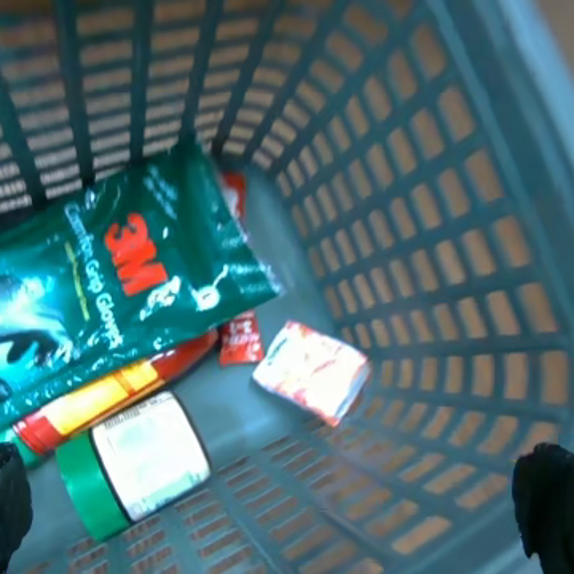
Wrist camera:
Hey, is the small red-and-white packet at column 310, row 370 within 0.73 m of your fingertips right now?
Yep
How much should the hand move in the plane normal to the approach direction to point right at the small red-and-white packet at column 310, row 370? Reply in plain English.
It's 0.023 m right and 0.151 m down in the gripper's frame.
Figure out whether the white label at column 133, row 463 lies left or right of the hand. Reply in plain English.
The answer is left.
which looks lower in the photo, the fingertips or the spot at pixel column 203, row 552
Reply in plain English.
In the photo, the spot at pixel column 203, row 552 appears lower than the fingertips.
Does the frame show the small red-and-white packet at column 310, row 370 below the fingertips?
Nope.
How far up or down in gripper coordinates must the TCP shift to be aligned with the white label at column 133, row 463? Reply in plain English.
For the arm to point straight at the white label at column 133, row 463, its up/down shift in the end effector's frame is 0.166 m down.
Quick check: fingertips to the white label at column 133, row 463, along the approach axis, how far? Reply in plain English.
0.170 m.
